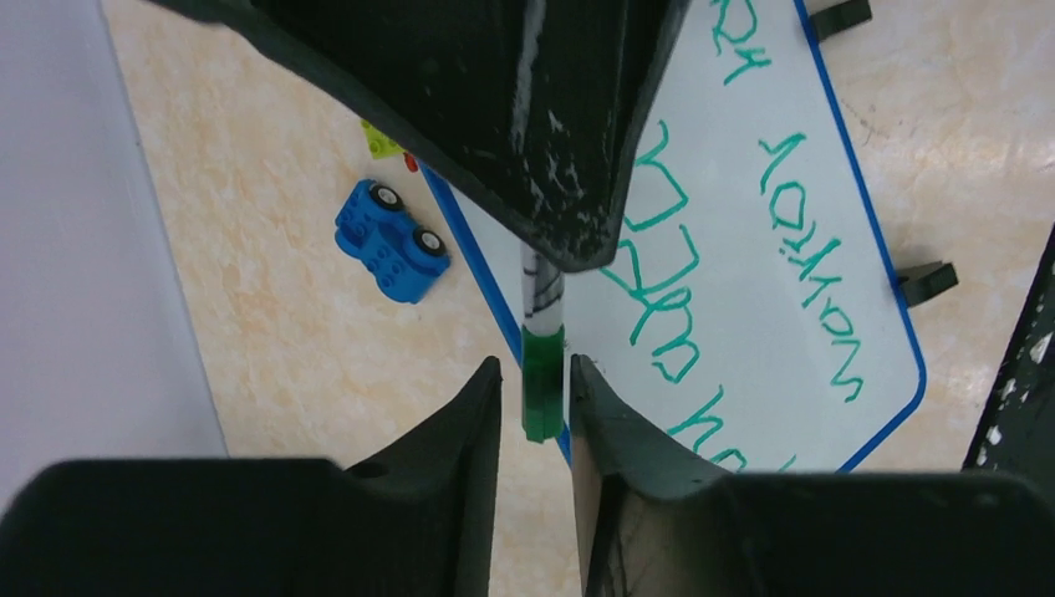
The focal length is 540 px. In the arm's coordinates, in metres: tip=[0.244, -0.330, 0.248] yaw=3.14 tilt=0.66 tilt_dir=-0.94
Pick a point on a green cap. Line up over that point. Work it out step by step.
Green cap: pixel (543, 401)
Going straight down, the gripper lands at: (536, 368)
Offset right in the image ≈ 0.004 m
Offset up in the image ≈ -0.006 m
Image right, in the arm's axes = (cos(yaw), sin(yaw)) = (cos(3.14), sin(3.14)) = (-1.000, 0.002)
Image up, in the arm's axes = (-sin(yaw), cos(yaw)) = (-0.002, -1.000)
Move = offset right · image right + offset up · image up = 0.004 · (-1.000, 0.002) + (-0.006) · (-0.002, -1.000) = (-0.004, 0.006) m
Target = tip + move = (0.244, -0.330) + (-0.004, 0.006) = (0.240, -0.324) m
Distance to move = √((-0.004)² + 0.006²) = 0.007 m
Lined up before moving (within 0.02 m)? 0.007 < 0.02, so yes
